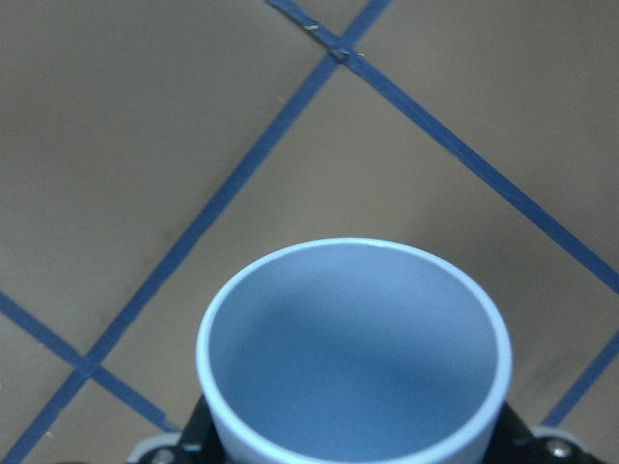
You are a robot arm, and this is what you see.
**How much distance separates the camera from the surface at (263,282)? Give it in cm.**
Roughly 13.7 cm from the viewpoint.

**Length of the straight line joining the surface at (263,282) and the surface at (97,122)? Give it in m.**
About 0.179 m.

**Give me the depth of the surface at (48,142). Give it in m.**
Approximately 0.256 m.

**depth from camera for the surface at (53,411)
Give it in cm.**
Looks like 26.6 cm.

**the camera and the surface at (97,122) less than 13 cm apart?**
no

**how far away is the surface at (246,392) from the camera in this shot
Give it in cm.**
13.8 cm, roughly.

